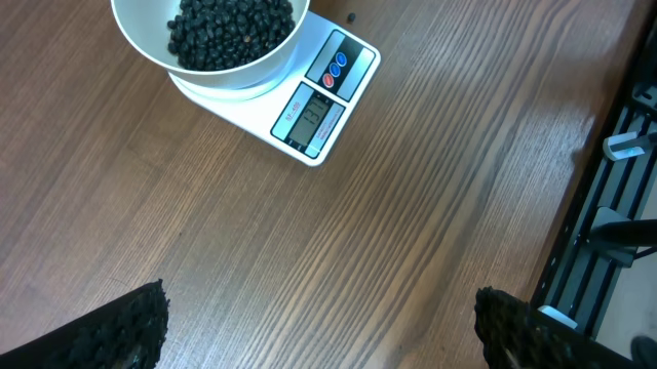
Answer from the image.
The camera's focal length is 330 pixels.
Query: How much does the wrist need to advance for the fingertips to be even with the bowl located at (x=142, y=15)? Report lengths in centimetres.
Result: About 26.3 cm, forward only.
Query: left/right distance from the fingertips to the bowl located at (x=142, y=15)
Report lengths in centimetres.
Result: About 16.9 cm to the left, I think.
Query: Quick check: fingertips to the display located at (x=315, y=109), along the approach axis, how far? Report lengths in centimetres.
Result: 27.6 cm along the approach axis.
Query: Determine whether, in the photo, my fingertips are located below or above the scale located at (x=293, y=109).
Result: In the photo, the fingertips are below the scale located at (x=293, y=109).
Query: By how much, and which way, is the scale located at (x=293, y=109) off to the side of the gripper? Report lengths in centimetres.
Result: It's 3.8 cm to the left.
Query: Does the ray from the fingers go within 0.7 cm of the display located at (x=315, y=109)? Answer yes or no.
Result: No.
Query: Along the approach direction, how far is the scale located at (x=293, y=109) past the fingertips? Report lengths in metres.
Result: 0.272 m ahead.
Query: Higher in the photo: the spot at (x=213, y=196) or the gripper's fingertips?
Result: In the photo, the spot at (x=213, y=196) appears higher than the gripper's fingertips.
